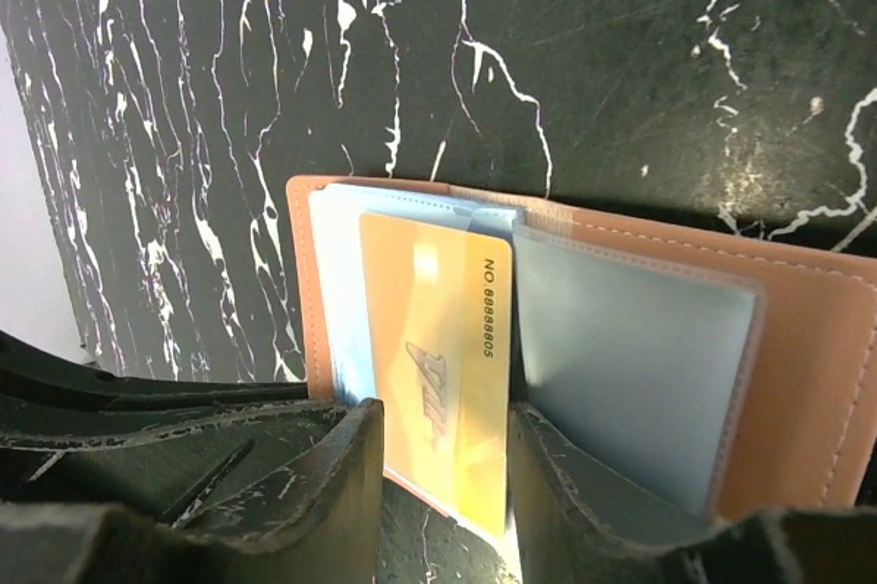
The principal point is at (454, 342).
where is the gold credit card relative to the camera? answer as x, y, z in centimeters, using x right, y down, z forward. (-0.4, -1.4, 14.2)
